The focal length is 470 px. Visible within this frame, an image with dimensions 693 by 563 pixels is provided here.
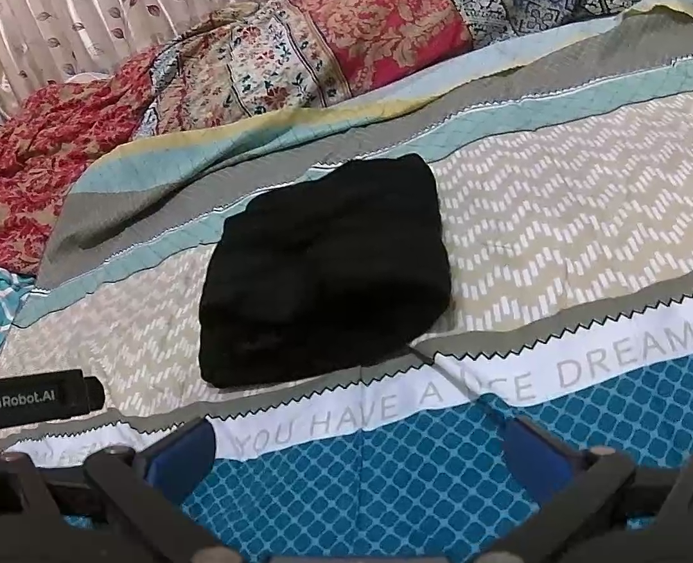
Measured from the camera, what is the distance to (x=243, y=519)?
0.926ft

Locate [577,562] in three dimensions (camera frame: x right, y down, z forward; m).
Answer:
(0.030, 0.037, 0.050)

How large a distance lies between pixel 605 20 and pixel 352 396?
2.514ft

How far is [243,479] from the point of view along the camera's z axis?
30.8cm

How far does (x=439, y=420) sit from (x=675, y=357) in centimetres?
15.0

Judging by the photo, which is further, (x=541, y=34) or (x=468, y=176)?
(x=541, y=34)

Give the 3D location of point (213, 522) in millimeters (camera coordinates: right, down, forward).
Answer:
(-92, 163, 289)

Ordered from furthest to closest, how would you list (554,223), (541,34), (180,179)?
1. (180,179)
2. (541,34)
3. (554,223)

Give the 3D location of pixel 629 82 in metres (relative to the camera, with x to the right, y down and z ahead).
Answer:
(0.347, -0.253, 0.485)

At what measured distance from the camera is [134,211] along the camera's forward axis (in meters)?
0.81

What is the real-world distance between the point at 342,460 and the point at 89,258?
711mm

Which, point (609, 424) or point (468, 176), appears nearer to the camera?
point (609, 424)

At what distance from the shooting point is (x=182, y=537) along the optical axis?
0.06 m

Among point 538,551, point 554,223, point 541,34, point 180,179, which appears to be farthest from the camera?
point 180,179

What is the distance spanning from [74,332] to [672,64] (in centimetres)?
89.6

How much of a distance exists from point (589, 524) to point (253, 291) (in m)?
0.32

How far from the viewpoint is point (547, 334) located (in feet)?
0.95

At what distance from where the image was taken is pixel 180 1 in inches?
47.03

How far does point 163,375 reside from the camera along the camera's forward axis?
43.8 cm

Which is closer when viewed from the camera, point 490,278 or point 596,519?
point 596,519

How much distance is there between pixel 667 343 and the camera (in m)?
0.24

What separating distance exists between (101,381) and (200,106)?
53.6 centimetres

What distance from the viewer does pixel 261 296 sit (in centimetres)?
35.3
